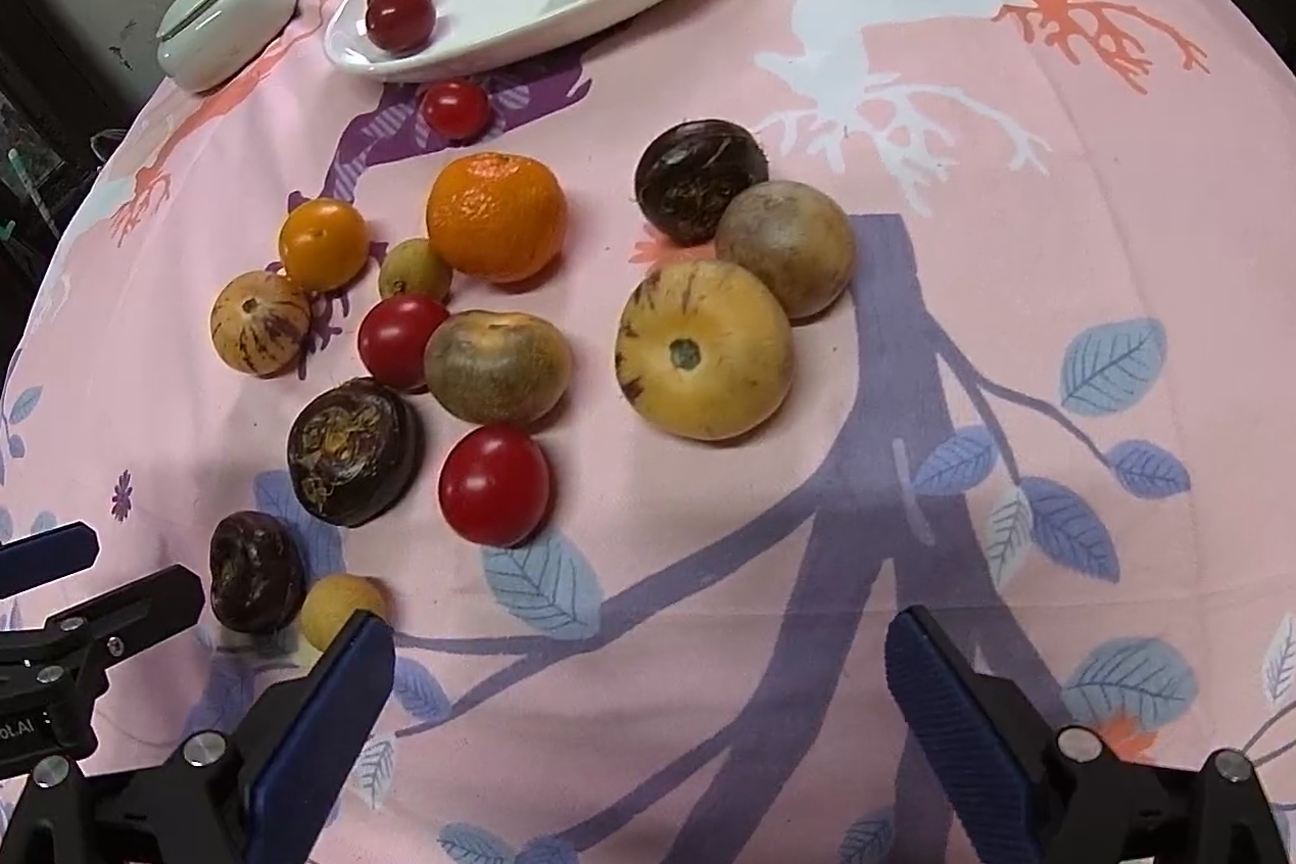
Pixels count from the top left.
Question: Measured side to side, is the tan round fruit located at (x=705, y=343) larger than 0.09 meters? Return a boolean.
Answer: False

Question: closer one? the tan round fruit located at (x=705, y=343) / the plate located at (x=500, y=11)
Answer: The tan round fruit sits closer.

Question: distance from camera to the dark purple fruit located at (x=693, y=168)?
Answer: Estimated at 0.166 meters.

